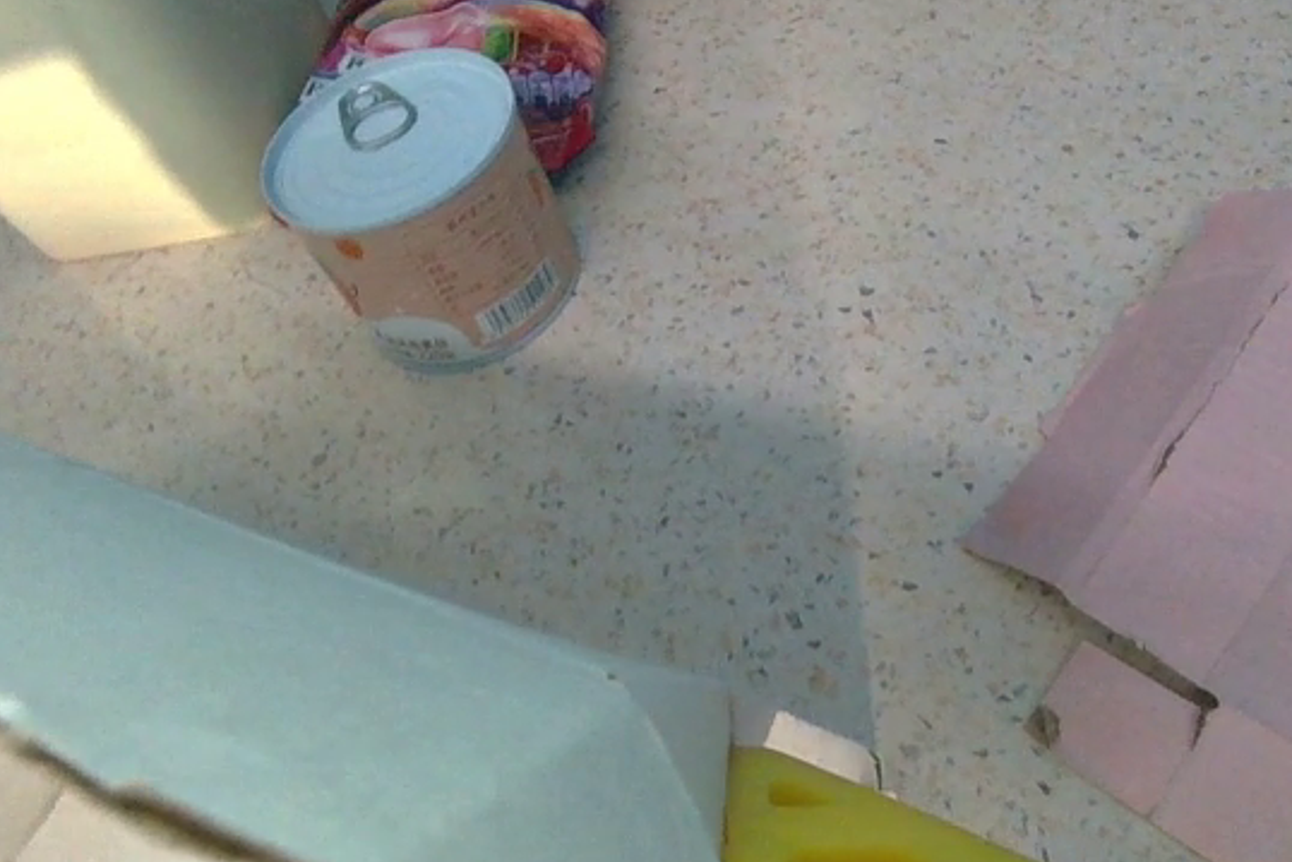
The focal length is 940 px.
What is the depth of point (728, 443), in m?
0.257
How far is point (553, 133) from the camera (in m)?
0.321
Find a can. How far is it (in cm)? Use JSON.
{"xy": [404, 176], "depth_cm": 25.4}
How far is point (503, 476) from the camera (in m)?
0.265
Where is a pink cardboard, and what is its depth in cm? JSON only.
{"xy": [1185, 467], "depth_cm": 20.7}
